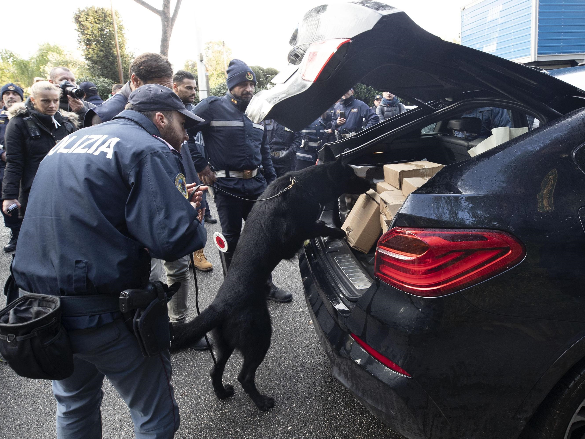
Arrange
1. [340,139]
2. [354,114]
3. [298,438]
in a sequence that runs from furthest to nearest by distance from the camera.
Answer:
[354,114] → [340,139] → [298,438]

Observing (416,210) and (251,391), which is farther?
(251,391)

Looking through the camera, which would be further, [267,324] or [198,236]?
[267,324]

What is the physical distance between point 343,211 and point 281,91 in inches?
69.1

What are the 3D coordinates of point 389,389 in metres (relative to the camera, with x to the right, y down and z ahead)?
(0.38, 0.66, 1.47)

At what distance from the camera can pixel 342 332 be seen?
5.75ft

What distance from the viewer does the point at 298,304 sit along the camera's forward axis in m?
3.49

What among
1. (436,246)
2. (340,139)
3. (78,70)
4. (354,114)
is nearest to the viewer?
(436,246)

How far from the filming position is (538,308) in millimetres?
1339

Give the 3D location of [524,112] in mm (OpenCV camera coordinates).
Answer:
(1191, -550, 1952)

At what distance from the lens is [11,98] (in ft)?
18.0

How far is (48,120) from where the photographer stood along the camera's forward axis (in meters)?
3.58

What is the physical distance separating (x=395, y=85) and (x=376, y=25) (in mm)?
1000

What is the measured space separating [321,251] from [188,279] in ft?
6.26

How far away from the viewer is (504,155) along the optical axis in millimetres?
1433

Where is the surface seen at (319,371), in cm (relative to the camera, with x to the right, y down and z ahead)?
(19, 104, 258)

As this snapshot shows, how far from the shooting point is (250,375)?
7.29 ft

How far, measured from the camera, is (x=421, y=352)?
54.7 inches

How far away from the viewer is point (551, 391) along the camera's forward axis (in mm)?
1468

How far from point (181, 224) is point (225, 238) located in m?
2.02

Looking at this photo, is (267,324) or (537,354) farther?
(267,324)

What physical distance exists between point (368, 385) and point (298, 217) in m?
1.19

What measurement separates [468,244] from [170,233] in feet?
3.60
